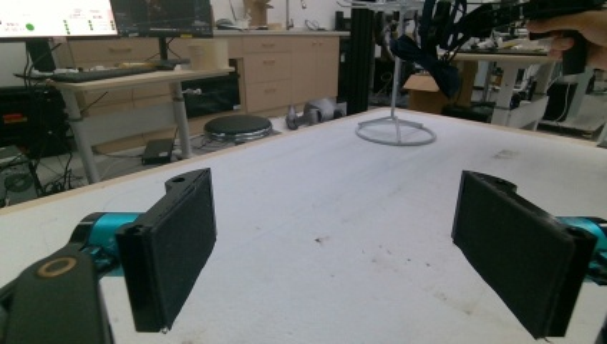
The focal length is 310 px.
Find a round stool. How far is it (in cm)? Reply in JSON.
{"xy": [236, 128], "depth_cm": 139.0}
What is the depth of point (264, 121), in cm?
151.3
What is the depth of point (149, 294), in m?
0.066
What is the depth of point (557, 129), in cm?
269.5
